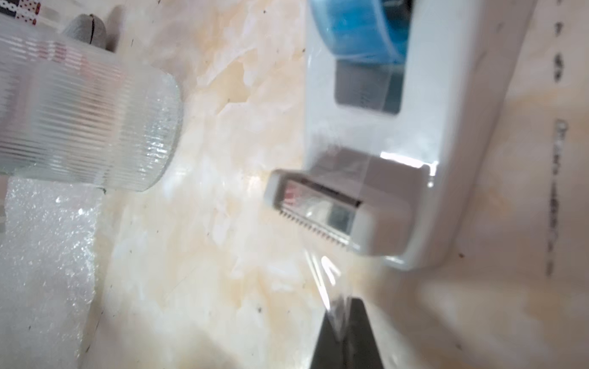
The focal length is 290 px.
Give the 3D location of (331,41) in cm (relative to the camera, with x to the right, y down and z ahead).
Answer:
(1.0, -3.6, 7.3)

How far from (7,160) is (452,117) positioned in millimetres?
220

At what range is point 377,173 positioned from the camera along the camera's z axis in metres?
0.08

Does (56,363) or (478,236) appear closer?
(478,236)

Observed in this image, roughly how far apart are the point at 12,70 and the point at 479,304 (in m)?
0.23

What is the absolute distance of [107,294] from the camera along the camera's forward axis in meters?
0.25

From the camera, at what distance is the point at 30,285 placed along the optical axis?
0.36 metres

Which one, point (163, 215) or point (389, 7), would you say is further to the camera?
point (163, 215)

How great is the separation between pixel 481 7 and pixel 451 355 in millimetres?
94

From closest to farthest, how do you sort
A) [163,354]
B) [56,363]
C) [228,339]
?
[228,339] < [163,354] < [56,363]

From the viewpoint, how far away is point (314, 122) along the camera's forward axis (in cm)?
9.4

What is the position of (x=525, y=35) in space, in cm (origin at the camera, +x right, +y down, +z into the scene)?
(7.5, -4.5, 7.9)

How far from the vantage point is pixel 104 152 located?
19.5 cm

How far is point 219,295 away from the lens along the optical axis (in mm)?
164

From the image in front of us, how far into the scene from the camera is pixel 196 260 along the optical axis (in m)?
0.18

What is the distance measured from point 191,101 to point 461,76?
185mm

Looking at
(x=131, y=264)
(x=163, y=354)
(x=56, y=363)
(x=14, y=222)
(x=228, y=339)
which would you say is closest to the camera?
(x=228, y=339)

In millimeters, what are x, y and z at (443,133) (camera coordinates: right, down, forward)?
(37, -12, 66)

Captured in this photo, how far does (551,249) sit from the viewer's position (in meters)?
0.07

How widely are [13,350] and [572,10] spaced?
513 millimetres

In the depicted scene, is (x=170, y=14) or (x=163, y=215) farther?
(x=170, y=14)

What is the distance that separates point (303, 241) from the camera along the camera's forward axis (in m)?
0.13

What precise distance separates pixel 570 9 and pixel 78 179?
0.26 m
